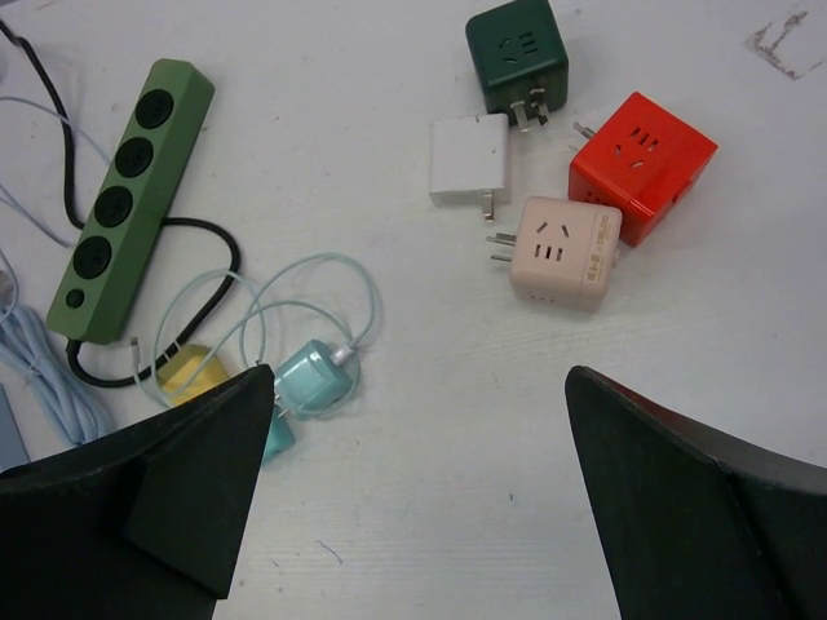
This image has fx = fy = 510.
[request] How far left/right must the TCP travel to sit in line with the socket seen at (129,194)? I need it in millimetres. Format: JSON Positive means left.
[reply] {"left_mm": 237}
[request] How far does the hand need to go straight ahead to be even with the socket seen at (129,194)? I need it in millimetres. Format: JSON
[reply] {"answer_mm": 256}
